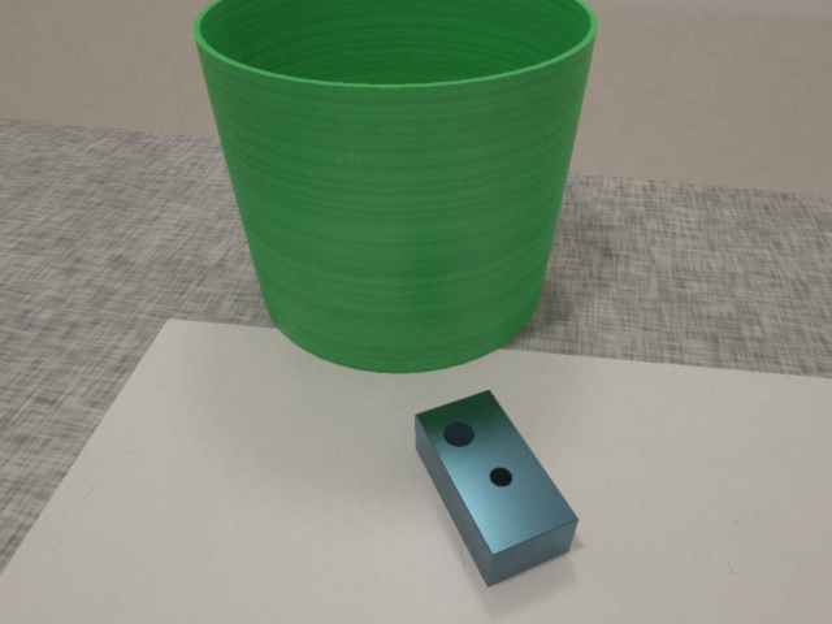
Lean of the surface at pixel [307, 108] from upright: 1°
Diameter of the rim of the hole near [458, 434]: 0.015 m
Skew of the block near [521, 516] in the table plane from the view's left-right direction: 67°
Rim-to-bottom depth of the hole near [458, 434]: 0.012 m
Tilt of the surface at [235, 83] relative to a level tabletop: 89°
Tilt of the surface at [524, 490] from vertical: 90°
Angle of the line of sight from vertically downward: 49°
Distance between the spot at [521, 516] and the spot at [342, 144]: 0.173 m
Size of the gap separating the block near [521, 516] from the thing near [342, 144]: 0.043 m
